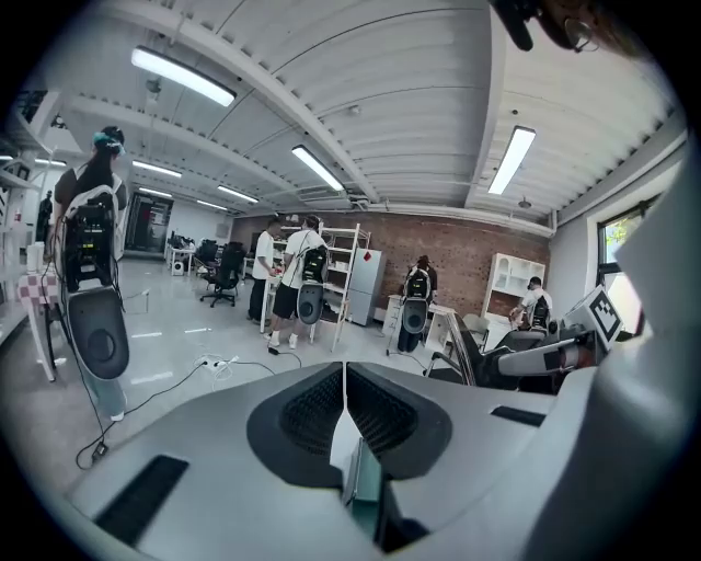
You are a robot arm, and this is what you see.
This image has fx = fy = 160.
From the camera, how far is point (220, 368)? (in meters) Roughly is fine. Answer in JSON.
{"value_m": 1.15}
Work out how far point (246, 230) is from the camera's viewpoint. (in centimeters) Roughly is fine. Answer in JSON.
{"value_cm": 508}
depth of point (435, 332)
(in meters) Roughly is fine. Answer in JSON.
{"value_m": 2.73}
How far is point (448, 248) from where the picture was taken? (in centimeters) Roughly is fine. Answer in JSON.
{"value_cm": 295}
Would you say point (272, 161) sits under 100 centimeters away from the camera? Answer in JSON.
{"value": false}
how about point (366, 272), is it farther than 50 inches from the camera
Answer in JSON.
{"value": true}
